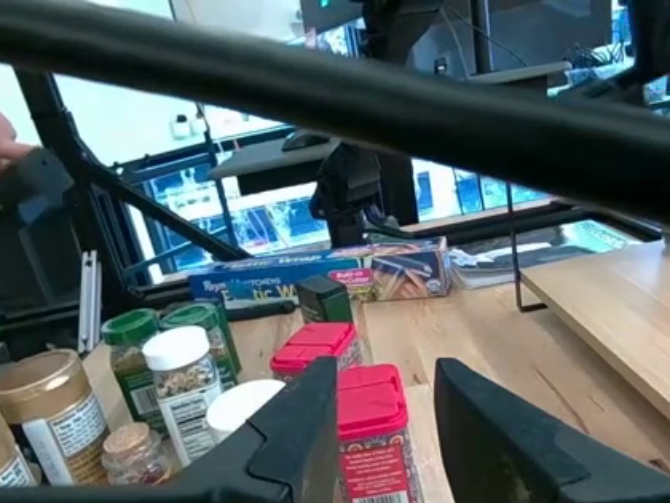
Which of the two gets the larger horizontal pixel coordinate, the red-lidded jar located at (382,492) or the lid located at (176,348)? Answer: the red-lidded jar
If I poke the lid on its left side, will it slide toward the centre of the photo? Answer: yes
In the camera image, which one lacks the other on its left side: the red-lidded jar located at (382,492) or the green-lidded jar located at (130,329)? Answer: the green-lidded jar
If this picture were rotated 90 degrees clockwise, which of the red-lidded jar located at (382,492) or the green-lidded jar located at (130,329) would be further left? Answer: the red-lidded jar
Suppose the lens faces north horizontally: is the green-lidded jar located at (130,329) more to the east or west of the image centre? Answer: west
Pushing a blind up over this picture from the bottom, which disappears first: the red-lidded jar located at (382,492) or the lid? Answer: the red-lidded jar
